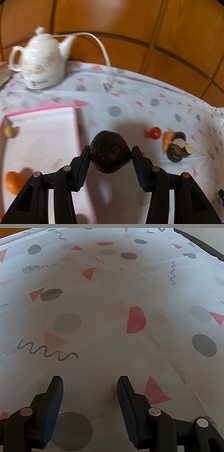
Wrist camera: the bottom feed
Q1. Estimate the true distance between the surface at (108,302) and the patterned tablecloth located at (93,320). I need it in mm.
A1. 32

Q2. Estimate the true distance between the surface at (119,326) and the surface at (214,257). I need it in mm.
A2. 345

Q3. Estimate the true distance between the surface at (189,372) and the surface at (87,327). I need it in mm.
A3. 108

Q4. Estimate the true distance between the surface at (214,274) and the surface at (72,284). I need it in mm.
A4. 259

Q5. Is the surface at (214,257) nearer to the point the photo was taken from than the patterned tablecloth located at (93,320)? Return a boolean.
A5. False

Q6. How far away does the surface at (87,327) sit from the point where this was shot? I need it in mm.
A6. 167

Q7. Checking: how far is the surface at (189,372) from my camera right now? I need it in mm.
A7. 137

